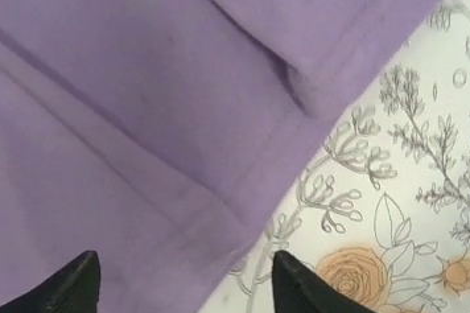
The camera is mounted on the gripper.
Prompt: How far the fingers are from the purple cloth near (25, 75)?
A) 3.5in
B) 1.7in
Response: A

